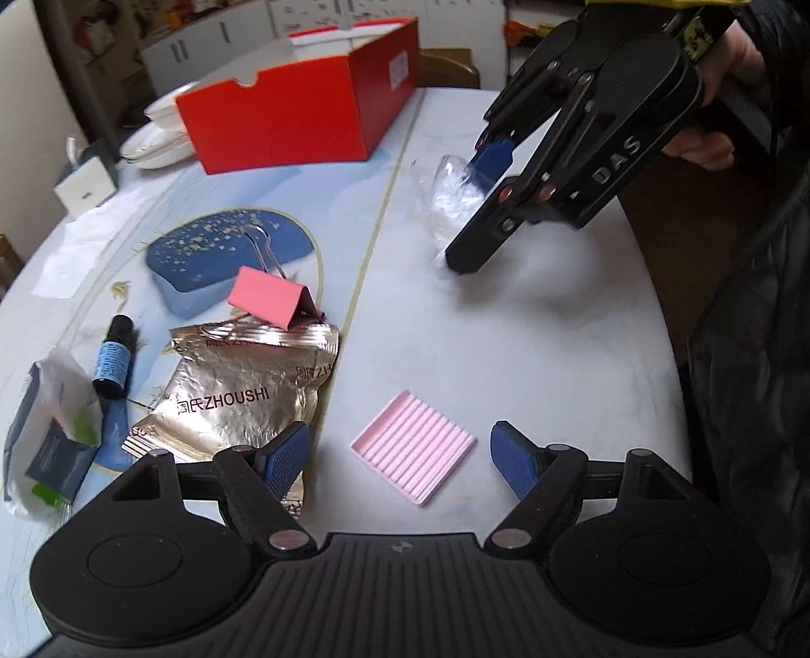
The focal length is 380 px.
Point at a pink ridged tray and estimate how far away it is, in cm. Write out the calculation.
Pixel: (414, 445)
Edges: (384, 479), (439, 412)
Size in pixels = √((439 - 384)² + (479 - 412)²) = 87 px
Physical size ≈ 4.2 cm
Depth = focal length · physical size / size in pixels = 380 · 4.2 / 87 = 18.3 cm
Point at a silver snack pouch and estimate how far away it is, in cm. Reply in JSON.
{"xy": [238, 389], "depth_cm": 16.9}
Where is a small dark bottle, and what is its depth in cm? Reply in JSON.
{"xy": [114, 362], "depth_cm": 20.2}
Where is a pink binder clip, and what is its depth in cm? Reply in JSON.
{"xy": [276, 303], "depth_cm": 19.9}
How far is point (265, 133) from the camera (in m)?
0.324
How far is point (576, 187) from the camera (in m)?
0.112
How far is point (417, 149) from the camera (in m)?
0.341
